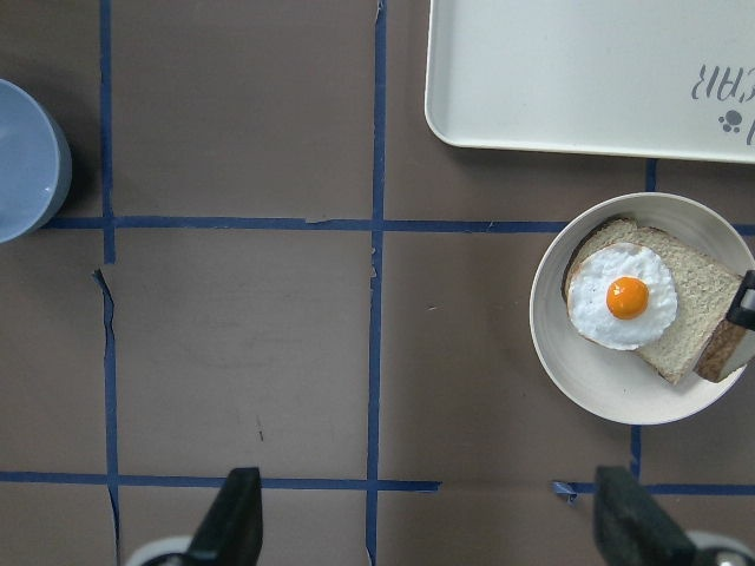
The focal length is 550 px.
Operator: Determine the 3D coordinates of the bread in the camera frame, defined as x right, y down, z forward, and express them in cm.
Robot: (27.3, 4.8, 46.5)
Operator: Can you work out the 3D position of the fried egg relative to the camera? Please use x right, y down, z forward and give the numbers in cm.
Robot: (20.1, 0.6, 45.4)
